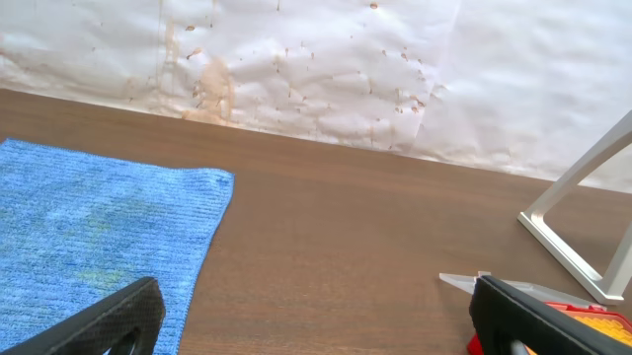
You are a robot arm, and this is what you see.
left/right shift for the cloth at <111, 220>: Left 22.0 cm
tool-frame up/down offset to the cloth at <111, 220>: Down 11.3 cm
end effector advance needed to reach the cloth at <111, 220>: 19.3 cm
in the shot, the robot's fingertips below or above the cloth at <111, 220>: Below
